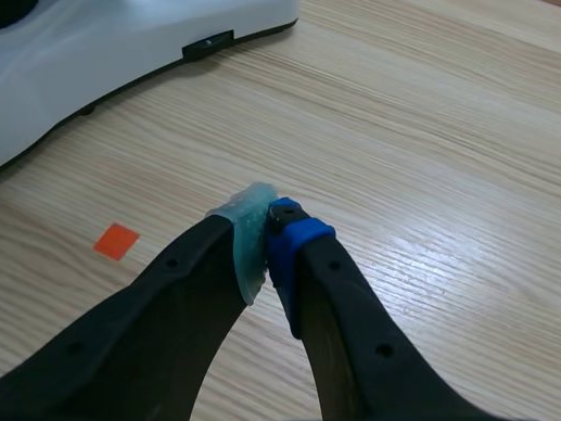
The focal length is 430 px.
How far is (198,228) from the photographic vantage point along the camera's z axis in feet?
0.341

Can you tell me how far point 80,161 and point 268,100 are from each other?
0.136m

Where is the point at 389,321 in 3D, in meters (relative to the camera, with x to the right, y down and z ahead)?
(0.019, 0.019, 0.073)

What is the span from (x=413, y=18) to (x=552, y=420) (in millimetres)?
328

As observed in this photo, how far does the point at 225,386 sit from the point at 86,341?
0.167 m

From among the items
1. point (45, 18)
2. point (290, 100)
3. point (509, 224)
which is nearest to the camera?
point (45, 18)

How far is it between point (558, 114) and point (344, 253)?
1.072 feet

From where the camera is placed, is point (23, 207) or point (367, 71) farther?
point (367, 71)

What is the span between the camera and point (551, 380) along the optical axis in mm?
228

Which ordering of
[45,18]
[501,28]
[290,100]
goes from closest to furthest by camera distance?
1. [45,18]
2. [290,100]
3. [501,28]

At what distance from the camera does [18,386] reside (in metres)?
0.060

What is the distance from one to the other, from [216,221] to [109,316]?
0.127 ft

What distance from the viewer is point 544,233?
0.898 feet

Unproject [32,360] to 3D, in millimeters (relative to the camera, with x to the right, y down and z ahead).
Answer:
(-37, 22, 65)

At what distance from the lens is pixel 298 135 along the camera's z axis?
0.995ft

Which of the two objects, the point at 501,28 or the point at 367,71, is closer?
the point at 367,71

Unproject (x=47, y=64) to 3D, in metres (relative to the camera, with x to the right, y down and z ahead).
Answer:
(-0.133, -0.084, 0.248)

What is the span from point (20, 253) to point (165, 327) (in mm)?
211

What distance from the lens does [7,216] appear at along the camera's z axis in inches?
10.26

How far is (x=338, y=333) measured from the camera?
7.3cm

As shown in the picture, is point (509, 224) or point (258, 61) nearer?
point (509, 224)

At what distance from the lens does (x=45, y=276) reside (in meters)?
0.244

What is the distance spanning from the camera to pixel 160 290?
8.1 centimetres
